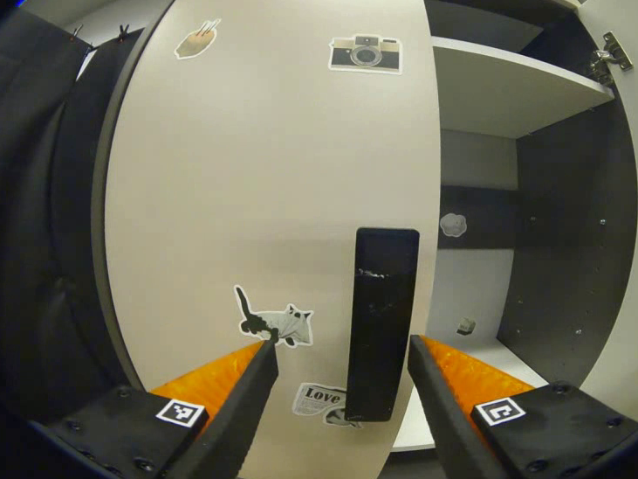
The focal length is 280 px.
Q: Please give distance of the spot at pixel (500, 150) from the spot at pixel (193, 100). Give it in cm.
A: The distance is about 49.3 cm.
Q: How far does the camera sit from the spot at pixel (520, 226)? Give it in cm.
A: Estimated at 40.4 cm.
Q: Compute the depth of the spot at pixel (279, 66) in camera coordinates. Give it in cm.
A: It's about 16.6 cm away.
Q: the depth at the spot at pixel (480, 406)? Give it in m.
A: 0.069 m, roughly.
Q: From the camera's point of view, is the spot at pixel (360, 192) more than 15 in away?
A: No
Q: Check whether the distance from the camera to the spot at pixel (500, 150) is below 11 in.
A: No
